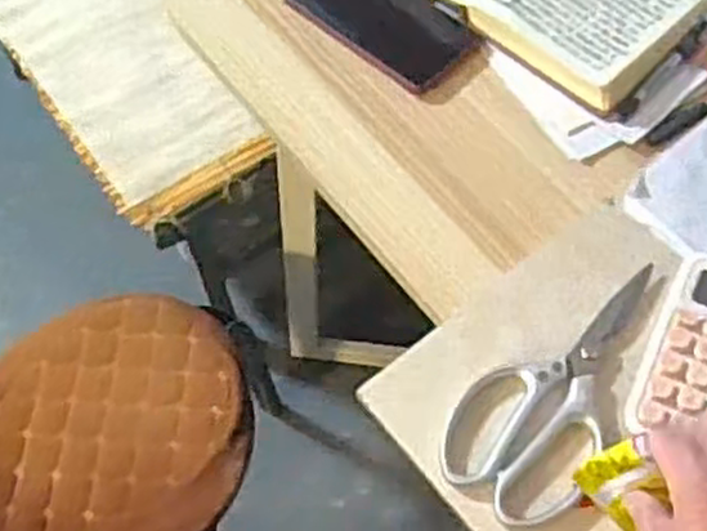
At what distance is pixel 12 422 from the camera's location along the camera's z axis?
1.000 metres

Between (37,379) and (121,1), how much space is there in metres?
0.512

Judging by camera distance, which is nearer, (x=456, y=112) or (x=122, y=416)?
(x=456, y=112)

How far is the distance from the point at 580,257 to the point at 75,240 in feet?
3.787

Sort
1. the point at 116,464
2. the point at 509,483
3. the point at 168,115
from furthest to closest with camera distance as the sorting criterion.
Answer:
the point at 168,115 → the point at 116,464 → the point at 509,483

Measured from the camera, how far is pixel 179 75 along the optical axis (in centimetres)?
115.6

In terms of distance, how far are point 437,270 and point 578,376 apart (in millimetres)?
134

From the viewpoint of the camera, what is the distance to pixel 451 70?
0.783m

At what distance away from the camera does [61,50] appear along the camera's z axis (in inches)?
47.20

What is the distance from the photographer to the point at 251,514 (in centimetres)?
136.3

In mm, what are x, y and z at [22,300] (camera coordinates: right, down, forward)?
(-539, 57, 1594)

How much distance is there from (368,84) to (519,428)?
0.313 metres

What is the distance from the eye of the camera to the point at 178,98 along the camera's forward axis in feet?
3.729

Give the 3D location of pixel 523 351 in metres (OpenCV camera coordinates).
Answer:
(0.113, 0.057, 0.631)

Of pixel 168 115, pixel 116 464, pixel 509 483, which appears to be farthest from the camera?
pixel 168 115

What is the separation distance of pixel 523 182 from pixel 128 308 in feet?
1.663

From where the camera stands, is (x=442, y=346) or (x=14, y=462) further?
(x=14, y=462)

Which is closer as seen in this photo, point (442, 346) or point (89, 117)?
point (442, 346)

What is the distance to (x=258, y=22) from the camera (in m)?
0.813

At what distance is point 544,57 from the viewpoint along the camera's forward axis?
0.740 metres

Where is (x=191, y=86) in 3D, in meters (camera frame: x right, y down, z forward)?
(-0.192, -0.213, 1.141)

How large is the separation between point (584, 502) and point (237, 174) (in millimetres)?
636

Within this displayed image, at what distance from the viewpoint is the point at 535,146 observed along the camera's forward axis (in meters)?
0.734
